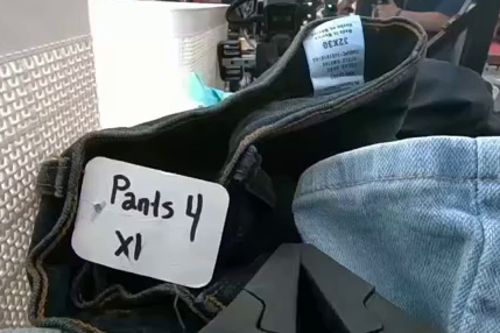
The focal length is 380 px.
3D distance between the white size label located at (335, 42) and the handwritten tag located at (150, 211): 13 cm
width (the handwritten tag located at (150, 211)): 5 cm
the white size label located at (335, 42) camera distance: 19 cm
